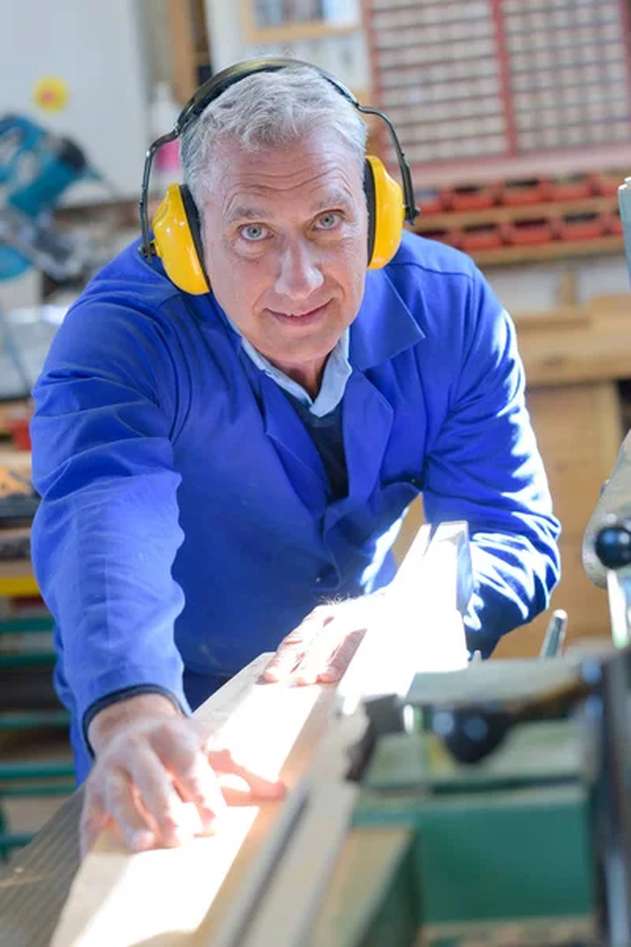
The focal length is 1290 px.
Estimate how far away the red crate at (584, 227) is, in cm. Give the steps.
Opposite edges: (556, 230), (604, 224)
Real size ≈ 15.3 cm
Apparent size = √((604 − 556)² + (230 − 224)²) = 48 px
Depth = focal length × real size ÷ apparent size = 1290 × 15.3 ÷ 48 = 411.2 cm
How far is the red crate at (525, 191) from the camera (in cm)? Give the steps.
Opposite edges: (501, 195), (544, 191)
Real size ≈ 14.0 cm
Apparent size = √((544 − 501)² + (195 − 191)²) = 43 px
Depth = focal length × real size ÷ apparent size = 1290 × 14.0 ÷ 43 = 420.0 cm
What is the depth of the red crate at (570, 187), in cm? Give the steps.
Opposite edges: (547, 191), (593, 186)
Real size ≈ 14.5 cm
Apparent size = √((593 − 547)² + (191 − 186)²) = 46 px
Depth = focal length × real size ÷ apparent size = 1290 × 14.5 ÷ 46 = 406.6 cm
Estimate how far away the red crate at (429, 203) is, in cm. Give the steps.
Opposite edges: (417, 203), (445, 203)
Real size ≈ 8.9 cm
Apparent size = 445 − 417 = 28 px
Depth = focal length × real size ÷ apparent size = 1290 × 8.9 ÷ 28 = 410.0 cm
